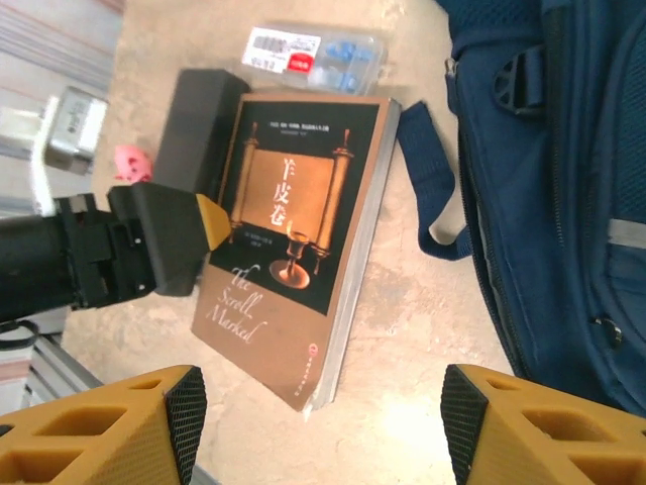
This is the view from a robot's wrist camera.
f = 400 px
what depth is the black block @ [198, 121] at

~34.0 centimeters

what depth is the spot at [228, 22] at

~37.2 centimeters

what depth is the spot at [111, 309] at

~44.9 centimeters

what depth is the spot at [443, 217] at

~24.3 centimeters

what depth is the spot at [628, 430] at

~6.2 centimeters

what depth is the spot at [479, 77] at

~19.8 centimeters

